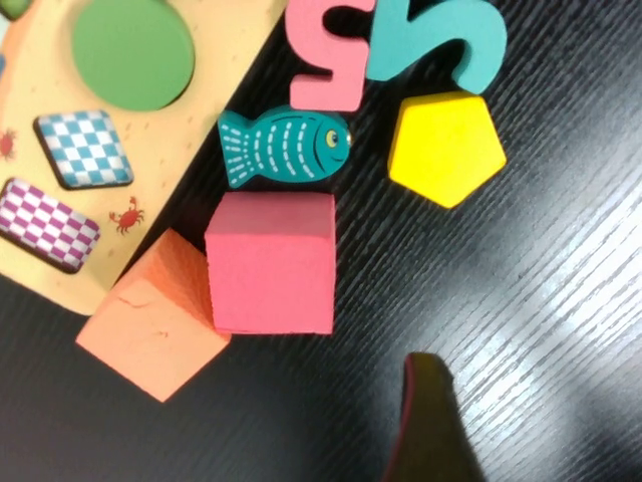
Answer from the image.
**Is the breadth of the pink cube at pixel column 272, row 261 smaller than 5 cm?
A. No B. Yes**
B

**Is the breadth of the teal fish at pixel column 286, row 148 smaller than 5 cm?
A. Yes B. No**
A

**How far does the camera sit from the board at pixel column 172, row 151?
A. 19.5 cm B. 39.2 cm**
A

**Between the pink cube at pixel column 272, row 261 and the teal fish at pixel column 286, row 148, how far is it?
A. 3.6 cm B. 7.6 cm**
A

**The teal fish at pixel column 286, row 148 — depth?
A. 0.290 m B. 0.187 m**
B

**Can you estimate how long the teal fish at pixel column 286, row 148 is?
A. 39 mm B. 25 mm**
A

